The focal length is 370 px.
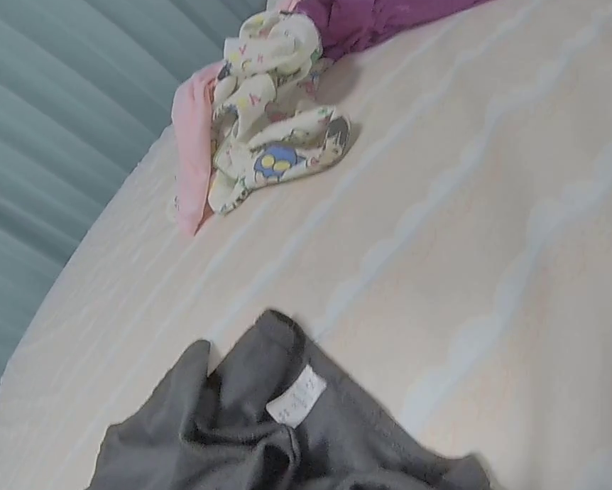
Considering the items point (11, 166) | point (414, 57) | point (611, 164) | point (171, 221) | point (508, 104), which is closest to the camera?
point (611, 164)

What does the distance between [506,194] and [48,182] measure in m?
1.681

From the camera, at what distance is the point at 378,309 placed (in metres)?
0.179

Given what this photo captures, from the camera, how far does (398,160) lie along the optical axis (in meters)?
0.248

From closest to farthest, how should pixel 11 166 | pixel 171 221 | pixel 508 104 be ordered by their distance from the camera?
pixel 508 104, pixel 171 221, pixel 11 166

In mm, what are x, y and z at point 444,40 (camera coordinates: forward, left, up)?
(325, -122, 193)

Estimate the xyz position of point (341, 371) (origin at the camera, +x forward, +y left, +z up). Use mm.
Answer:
(169, -17, -59)

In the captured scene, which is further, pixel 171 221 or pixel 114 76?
pixel 114 76

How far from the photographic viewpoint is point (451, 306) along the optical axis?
0.154 m

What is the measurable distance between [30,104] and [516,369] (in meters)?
1.721

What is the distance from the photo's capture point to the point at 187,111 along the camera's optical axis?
14.53 inches

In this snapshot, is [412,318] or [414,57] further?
[414,57]

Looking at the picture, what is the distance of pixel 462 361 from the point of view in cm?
13.4

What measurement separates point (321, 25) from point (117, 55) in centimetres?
129.1

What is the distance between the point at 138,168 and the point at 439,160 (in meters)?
1.085

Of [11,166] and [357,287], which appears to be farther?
[11,166]

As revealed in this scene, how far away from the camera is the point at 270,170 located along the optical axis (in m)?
0.325

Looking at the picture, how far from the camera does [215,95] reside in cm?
36.9

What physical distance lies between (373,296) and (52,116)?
1617 mm

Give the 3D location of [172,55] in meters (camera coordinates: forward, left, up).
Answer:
(1.437, 0.518, 0.786)

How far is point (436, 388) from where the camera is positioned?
0.436 ft

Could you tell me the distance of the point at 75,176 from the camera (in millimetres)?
1419

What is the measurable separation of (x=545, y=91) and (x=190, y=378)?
272 millimetres
